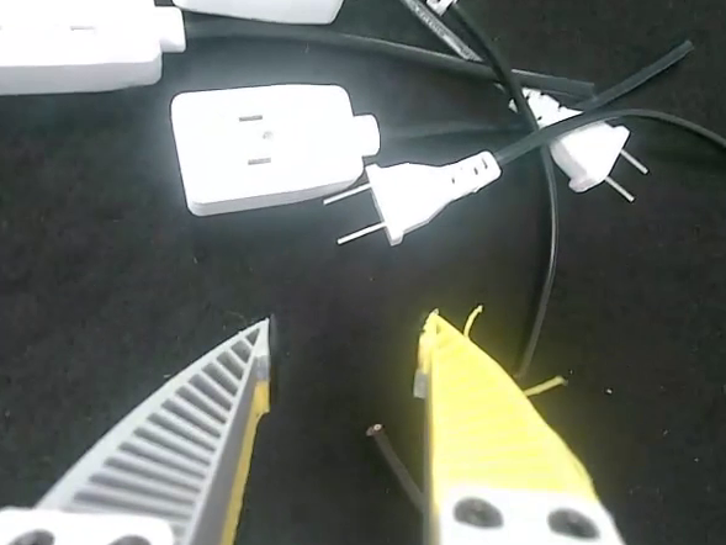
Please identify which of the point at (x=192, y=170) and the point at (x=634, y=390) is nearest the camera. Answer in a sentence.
For the point at (x=192, y=170) versus the point at (x=634, y=390), closer to the camera is the point at (x=192, y=170).
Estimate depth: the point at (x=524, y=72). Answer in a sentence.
The range from the camera to the point at (x=524, y=72) is 17.9 cm.
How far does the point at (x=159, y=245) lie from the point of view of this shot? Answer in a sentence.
From the viewpoint of this photo, the point at (x=159, y=245) is 15.8 cm away.
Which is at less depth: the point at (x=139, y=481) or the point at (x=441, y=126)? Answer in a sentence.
In the comparison between the point at (x=139, y=481) and the point at (x=441, y=126), the closer to the camera is the point at (x=139, y=481).
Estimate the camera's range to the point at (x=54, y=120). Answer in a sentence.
The estimated depth of the point at (x=54, y=120) from the camera is 15.4 cm.
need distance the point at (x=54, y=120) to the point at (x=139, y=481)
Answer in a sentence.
Measured in 3D, the distance from the point at (x=54, y=120) to the point at (x=139, y=481) is 11.6 cm.
